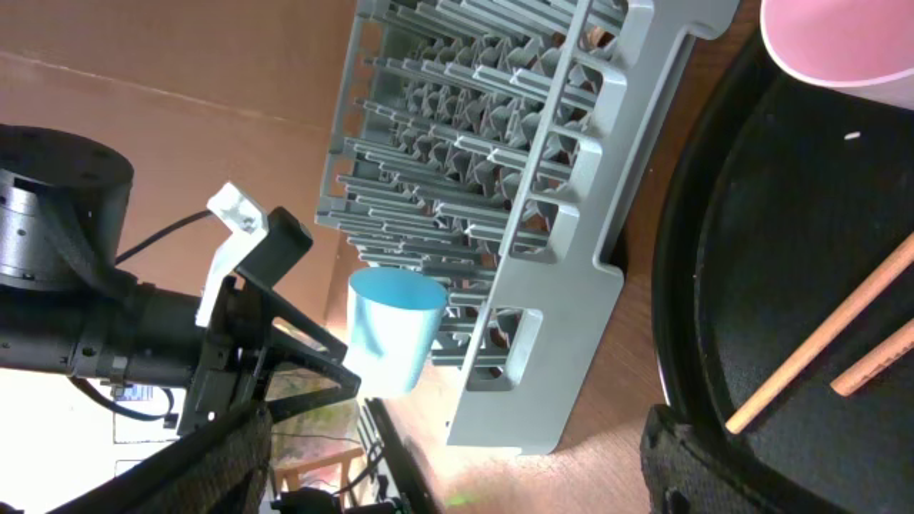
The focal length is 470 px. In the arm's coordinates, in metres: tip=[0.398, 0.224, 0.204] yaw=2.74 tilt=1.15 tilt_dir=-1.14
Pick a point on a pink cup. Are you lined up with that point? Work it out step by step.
Pink cup: pixel (839, 42)
Where the gripper would land if lowered vertically: (867, 395)
Offset right in the picture ≈ 0.038 m (as if seen from straight overhead; perspective puts the point's pixel left of the landing spot)
Offset up in the picture ≈ 0.119 m
Picture right, in the arm's axes = (cos(yaw), sin(yaw)) = (cos(2.74), sin(2.74)) = (-0.920, 0.391)
Picture up, in the arm's axes = (-sin(yaw), cos(yaw)) = (-0.391, -0.920)
Move = offset right · picture right + offset up · picture up = 0.038 · (-0.920, 0.391) + 0.119 · (-0.391, -0.920) = (-0.081, -0.095) m
Goal = tip + move = (0.398, 0.224) + (-0.081, -0.095) = (0.317, 0.129) m
Length of the move = √((-0.081)² + (-0.095)²) = 0.125 m
Lined up (within 0.02 m)? 0.125 ≥ 0.02, so no
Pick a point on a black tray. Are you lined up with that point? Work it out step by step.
Black tray: pixel (789, 209)
Where the gripper would land if lowered vertically: (867, 395)
Offset right in the picture ≈ -0.017 m
Offset up in the picture ≈ 0.091 m
Picture right, in the arm's axes = (cos(yaw), sin(yaw)) = (cos(2.74), sin(2.74)) = (-0.920, 0.391)
Picture up, in the arm's axes = (-sin(yaw), cos(yaw)) = (-0.391, -0.920)
Move = offset right · picture right + offset up · picture up = -0.017 · (-0.920, 0.391) + 0.091 · (-0.391, -0.920) = (-0.020, -0.090) m
Goal = tip + move = (0.398, 0.224) + (-0.020, -0.090) = (0.378, 0.134) m
Length of the move = √((-0.020)² + (-0.090)²) = 0.092 m
Lined up (within 0.02 m)? 0.092 ≥ 0.02, so no
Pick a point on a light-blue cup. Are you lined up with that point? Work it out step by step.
Light-blue cup: pixel (397, 300)
Where the gripper would land if lowered vertically: (867, 395)
Offset right in the picture ≈ -0.191 m
Offset up in the picture ≈ 0.054 m
Picture right, in the arm's axes = (cos(yaw), sin(yaw)) = (cos(2.74), sin(2.74)) = (-0.920, 0.391)
Picture up, in the arm's axes = (-sin(yaw), cos(yaw)) = (-0.391, -0.920)
Move = offset right · picture right + offset up · picture up = -0.191 · (-0.920, 0.391) + 0.054 · (-0.391, -0.920) = (0.155, -0.124) m
Goal = tip + move = (0.398, 0.224) + (0.155, -0.124) = (0.553, 0.100) m
Length of the move = √(0.155² + (-0.124)²) = 0.198 m
Lined up (within 0.02 m)? 0.198 ≥ 0.02, so no
